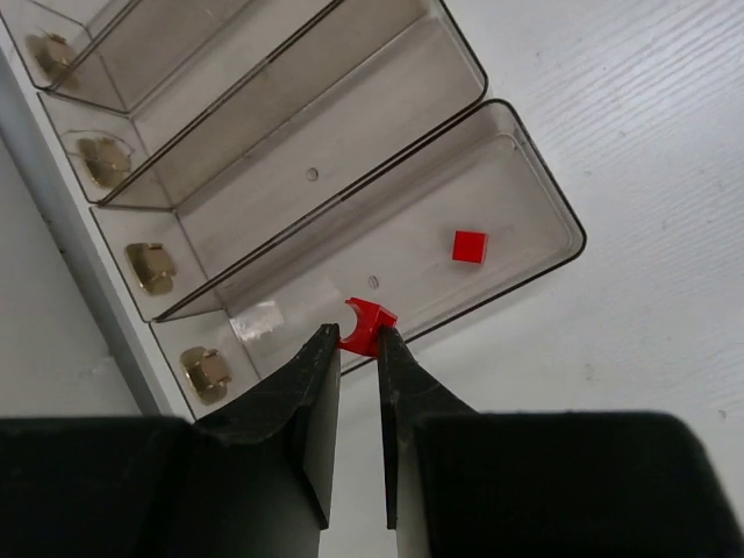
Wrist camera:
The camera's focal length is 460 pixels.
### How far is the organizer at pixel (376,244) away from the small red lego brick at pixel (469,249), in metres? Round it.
That's roughly 0.06 metres.

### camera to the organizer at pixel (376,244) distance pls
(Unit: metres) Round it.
Around 0.28 metres.

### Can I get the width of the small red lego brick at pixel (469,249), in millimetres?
Around 18 millimetres across.

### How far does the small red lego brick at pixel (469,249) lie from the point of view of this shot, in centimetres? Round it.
Maybe 24 centimetres.

